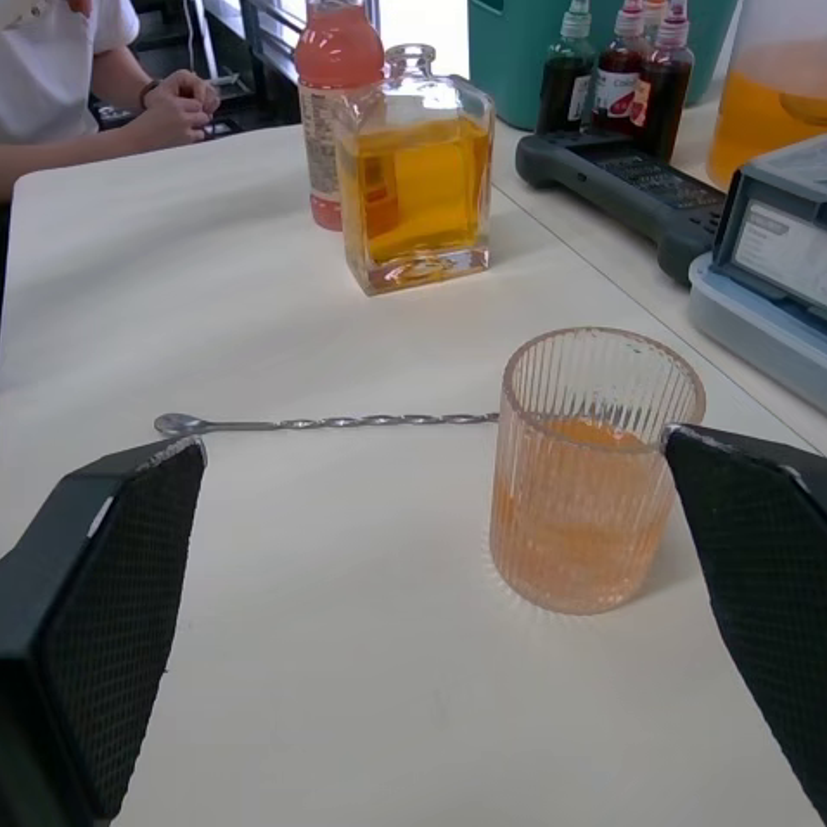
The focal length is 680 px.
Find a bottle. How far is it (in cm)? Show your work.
Position in the image: (571, 57)
Edge pixels: (545, 62), (591, 70)
Apparent size = √((591 - 545)² + (70 - 62)²) = 47 px
Physical size ≈ 3.8 cm
Depth = focal length × physical size / apparent size = 680 × 3.8 / 47 = 55.0 cm
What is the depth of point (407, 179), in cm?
40.6
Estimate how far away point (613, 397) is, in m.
0.263
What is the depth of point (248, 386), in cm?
37.9
